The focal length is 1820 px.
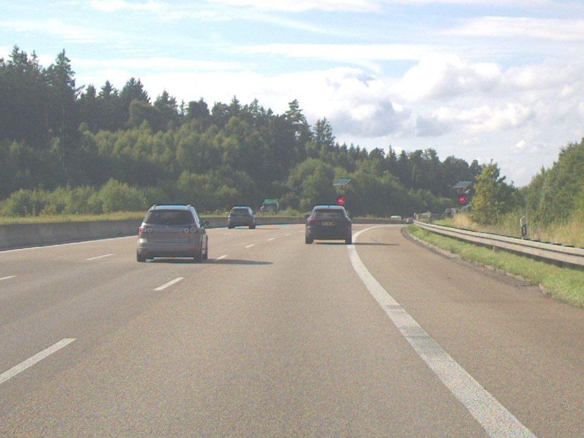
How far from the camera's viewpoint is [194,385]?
49.7ft

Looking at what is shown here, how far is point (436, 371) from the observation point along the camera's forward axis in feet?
54.1

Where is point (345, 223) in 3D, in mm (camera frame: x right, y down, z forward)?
(2201, 187, 74448)

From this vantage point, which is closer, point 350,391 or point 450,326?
point 350,391

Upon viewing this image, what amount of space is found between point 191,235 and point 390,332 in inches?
1021

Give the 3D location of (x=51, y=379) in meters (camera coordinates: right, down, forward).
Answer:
(-2.04, 1.36, 15.40)

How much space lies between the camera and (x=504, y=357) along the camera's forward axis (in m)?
18.1

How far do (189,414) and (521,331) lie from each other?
935cm

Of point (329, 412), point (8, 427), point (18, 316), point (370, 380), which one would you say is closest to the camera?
point (8, 427)

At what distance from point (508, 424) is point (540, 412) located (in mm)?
776

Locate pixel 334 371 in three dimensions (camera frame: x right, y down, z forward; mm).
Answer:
(385, 1378, 16484)

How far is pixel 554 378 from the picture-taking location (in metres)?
15.9

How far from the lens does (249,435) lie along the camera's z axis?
39.2 feet

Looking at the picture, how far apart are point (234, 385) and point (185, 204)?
106ft

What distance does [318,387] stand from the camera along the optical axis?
49.3 feet

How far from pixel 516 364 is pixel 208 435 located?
19.7ft

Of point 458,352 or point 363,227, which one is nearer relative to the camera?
point 458,352

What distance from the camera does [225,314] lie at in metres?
24.7

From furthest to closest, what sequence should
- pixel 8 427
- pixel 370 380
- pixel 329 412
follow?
pixel 370 380 > pixel 329 412 > pixel 8 427

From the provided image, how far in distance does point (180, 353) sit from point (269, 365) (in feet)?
5.50

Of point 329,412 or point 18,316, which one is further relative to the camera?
point 18,316

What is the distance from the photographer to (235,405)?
44.6 feet

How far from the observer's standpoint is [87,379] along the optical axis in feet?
51.2
